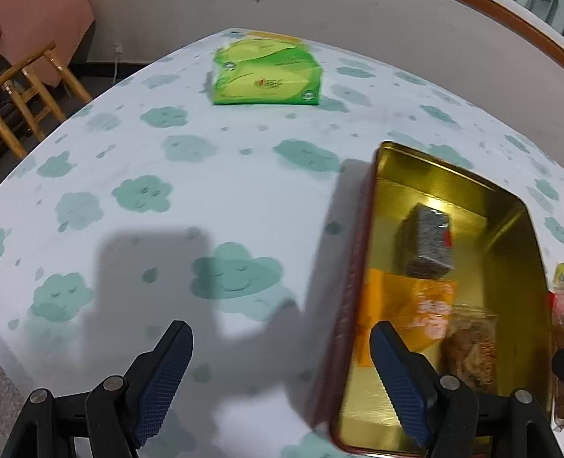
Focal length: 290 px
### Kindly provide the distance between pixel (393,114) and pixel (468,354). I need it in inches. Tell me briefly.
The direct distance between pixel (393,114) and pixel (468,354) works out to 12.7 inches.

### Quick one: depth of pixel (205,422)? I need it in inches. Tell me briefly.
The camera sees pixel (205,422) at a depth of 5.6 inches.

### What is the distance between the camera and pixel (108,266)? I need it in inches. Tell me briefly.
Pixel (108,266) lies at roughly 7.7 inches from the camera.

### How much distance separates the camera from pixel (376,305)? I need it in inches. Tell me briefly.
The camera sees pixel (376,305) at a depth of 7.2 inches.

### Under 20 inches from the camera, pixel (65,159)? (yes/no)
Yes

